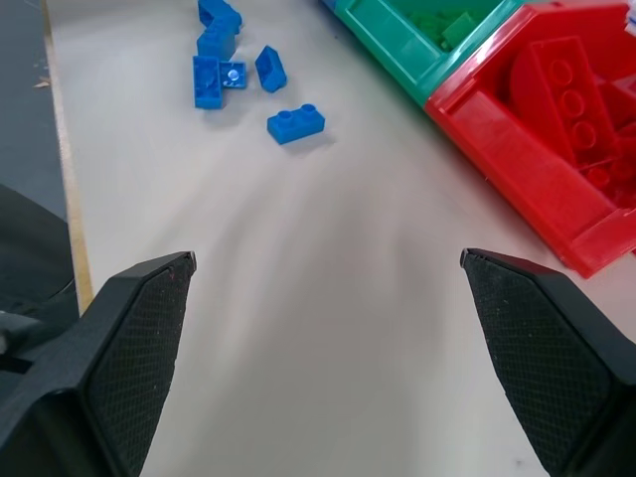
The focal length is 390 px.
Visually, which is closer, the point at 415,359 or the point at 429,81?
the point at 415,359

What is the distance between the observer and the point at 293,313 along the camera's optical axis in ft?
0.535

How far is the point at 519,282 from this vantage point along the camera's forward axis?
7.8 cm

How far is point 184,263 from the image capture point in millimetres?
96

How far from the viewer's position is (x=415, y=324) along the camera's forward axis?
6.49 inches

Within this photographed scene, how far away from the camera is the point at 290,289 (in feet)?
0.559

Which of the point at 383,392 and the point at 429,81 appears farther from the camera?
the point at 429,81

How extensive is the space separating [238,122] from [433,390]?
181 mm

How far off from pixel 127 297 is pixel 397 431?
11.0 cm

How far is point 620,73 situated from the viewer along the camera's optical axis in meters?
0.251

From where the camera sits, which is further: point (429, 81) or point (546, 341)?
point (429, 81)

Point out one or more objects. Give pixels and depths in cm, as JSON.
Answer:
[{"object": "blocks", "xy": [297, 123], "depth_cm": 22.9}]

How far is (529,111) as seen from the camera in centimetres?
20.8

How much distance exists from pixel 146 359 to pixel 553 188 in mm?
179

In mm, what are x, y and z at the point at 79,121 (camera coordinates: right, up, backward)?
(-135, 67, -225)

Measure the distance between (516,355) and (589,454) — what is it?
0.070 ft

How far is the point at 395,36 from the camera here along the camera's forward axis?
0.243m

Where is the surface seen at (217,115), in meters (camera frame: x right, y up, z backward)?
(-0.059, 0.074, -0.240)
